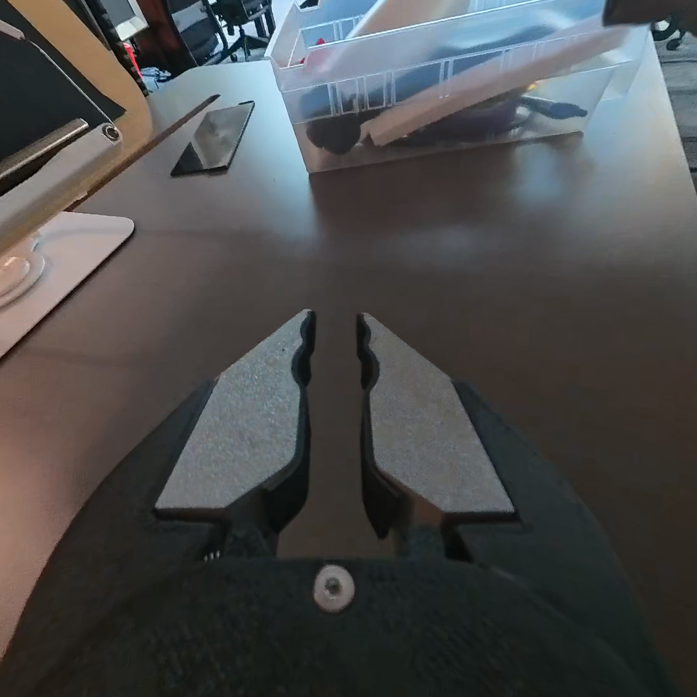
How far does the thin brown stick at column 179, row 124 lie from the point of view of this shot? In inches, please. 19.8 inches
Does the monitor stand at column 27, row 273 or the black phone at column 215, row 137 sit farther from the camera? The black phone
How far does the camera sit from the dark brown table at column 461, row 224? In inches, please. 10.9 inches
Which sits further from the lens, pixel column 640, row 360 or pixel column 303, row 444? Pixel column 640, row 360
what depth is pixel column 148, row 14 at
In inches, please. 77.8 inches
